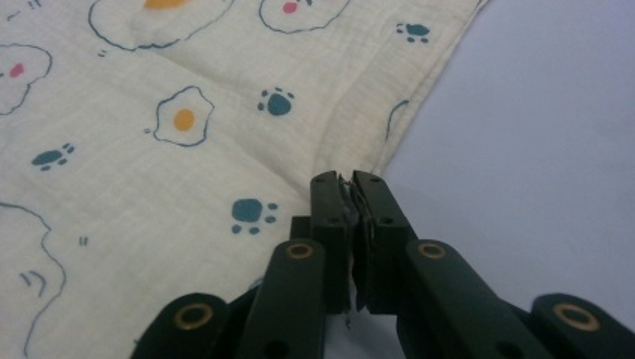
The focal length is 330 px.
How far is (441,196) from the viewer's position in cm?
13.0

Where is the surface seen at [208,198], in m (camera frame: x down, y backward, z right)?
(0.007, -0.120, -0.040)

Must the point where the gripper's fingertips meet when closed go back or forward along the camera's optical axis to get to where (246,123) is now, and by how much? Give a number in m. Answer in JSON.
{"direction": "forward", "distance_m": 0.030}

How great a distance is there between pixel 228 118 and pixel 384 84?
0.07m

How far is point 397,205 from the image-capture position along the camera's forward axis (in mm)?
82

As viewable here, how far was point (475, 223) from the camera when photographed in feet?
0.41

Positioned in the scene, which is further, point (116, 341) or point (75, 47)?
point (75, 47)

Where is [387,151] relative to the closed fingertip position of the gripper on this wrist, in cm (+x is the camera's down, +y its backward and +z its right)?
(-1.7, -1.1, 1.8)

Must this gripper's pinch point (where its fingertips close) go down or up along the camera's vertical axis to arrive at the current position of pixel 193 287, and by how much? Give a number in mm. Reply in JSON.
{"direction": "down", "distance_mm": 27}

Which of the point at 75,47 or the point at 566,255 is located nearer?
the point at 566,255

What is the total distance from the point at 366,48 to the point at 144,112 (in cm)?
11.2

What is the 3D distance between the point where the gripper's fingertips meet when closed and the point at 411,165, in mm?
32

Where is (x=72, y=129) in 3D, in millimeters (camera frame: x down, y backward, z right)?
(-23, -152, -115)

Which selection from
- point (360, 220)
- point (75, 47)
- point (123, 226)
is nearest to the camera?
point (360, 220)

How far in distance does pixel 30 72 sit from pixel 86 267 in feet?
0.44

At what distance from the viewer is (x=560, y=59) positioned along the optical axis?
0.15 m

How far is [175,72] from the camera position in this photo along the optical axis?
0.546ft

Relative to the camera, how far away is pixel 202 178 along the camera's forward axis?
12.6 centimetres

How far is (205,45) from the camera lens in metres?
0.17

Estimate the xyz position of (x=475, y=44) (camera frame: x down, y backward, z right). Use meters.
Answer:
(-0.067, -0.161, 0.079)

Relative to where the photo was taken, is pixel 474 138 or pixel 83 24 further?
pixel 83 24

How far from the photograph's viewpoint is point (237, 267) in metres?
0.10

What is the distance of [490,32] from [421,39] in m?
0.04

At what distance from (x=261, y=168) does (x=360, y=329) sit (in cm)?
6.8

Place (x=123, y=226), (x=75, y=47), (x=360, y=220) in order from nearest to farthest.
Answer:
1. (x=360, y=220)
2. (x=123, y=226)
3. (x=75, y=47)

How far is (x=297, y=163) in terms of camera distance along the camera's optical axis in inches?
4.93

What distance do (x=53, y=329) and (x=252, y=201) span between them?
6.8 centimetres
